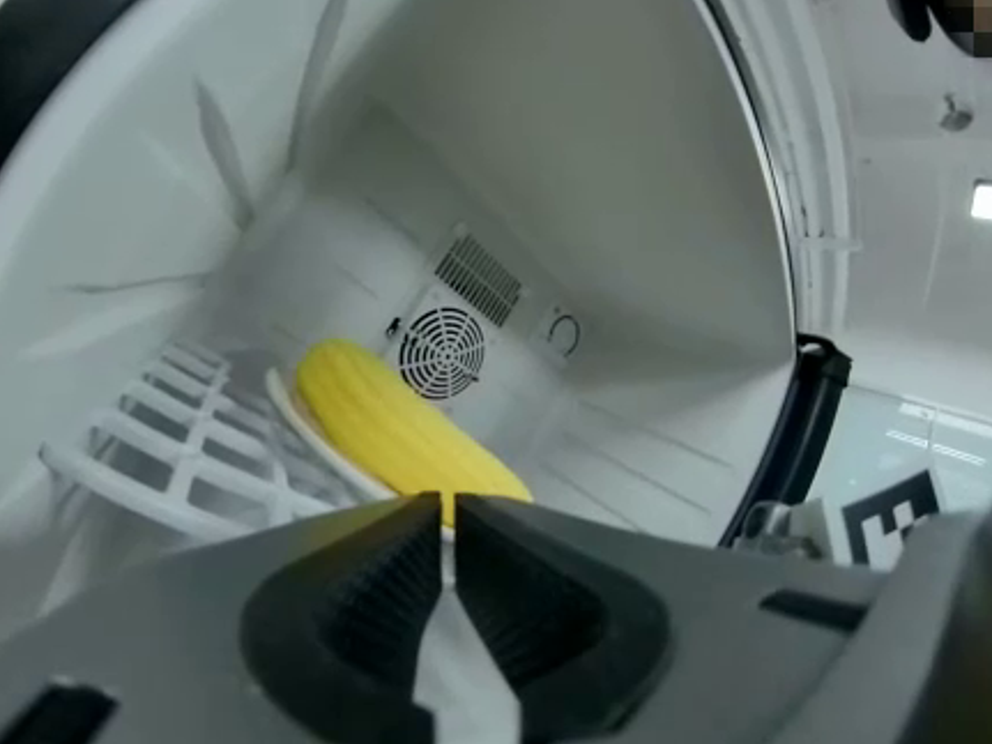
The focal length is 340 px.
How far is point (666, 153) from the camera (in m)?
0.16
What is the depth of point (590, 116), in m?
0.16
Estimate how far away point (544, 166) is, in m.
0.22
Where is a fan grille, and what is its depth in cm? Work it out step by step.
Location: (440, 355)
Opposite edges: (441, 307), (441, 399)
Size in the image = 399 - 307 = 92 px
Physical size ≈ 8.2 cm
Distance from the camera = focal length * physical size / size in the image = 340 * 8.2 / 92 = 30.3 cm
